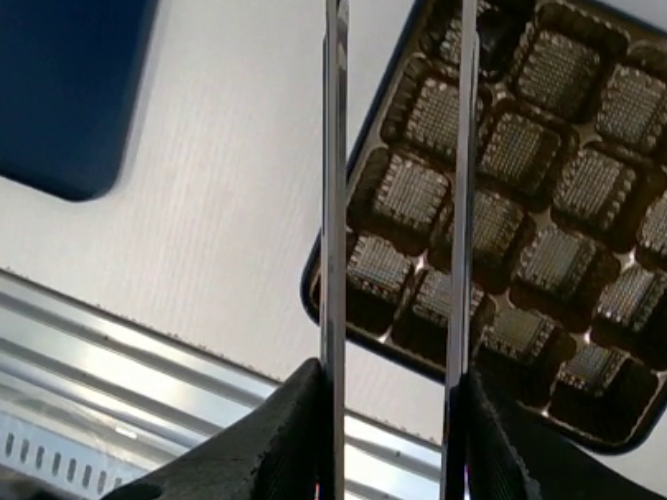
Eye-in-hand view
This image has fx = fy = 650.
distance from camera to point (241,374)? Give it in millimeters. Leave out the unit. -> 393
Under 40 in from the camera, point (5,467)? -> yes
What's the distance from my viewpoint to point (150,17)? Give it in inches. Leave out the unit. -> 14.3
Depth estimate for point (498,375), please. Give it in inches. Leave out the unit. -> 12.8
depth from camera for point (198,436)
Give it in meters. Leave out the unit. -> 0.408
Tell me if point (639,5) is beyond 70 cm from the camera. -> no
